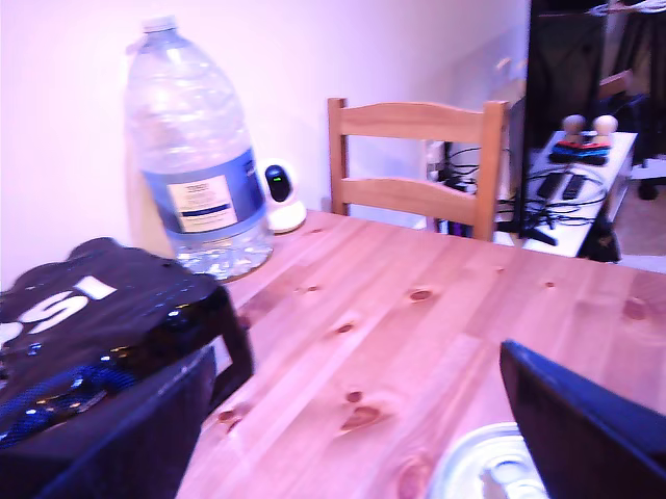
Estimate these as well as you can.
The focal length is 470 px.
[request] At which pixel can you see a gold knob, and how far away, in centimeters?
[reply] I don't see any gold knob in this image.
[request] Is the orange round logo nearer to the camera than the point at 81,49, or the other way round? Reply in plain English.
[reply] This image doesn't seem to have an orange round logo in it.
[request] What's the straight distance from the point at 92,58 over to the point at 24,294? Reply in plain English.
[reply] Around 29.8 cm.
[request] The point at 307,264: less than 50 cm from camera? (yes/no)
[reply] No
